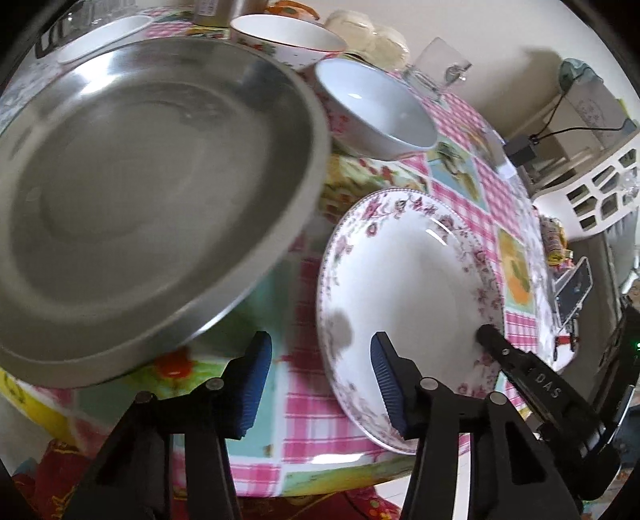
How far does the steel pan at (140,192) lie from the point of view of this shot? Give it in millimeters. 96 millimeters
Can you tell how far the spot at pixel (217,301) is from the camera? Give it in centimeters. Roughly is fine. 7 centimeters
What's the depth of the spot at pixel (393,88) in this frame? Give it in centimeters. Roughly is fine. 18 centimeters
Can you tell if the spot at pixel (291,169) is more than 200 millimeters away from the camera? No
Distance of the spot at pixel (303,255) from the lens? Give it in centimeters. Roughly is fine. 15 centimeters
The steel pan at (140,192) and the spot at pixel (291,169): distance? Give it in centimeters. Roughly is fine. 8 centimeters
